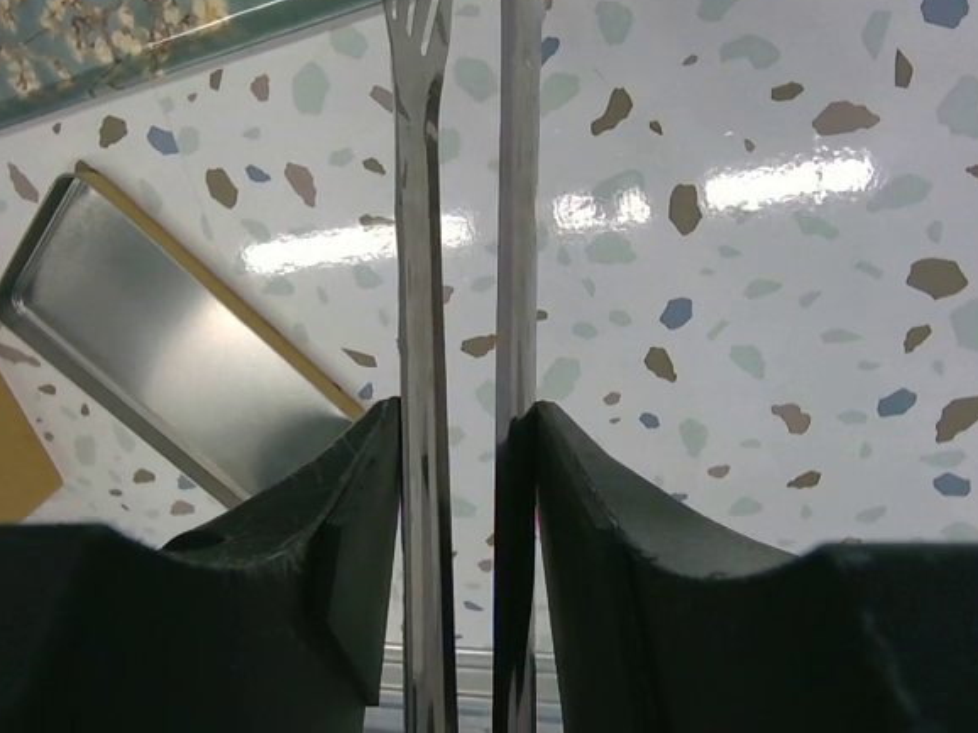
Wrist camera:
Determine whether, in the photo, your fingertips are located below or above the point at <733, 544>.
Above.
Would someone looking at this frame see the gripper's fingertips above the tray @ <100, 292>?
No.
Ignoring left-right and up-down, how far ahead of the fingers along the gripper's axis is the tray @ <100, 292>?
~15.9 centimeters.
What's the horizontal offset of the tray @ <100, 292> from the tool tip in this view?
19.5 centimeters left.
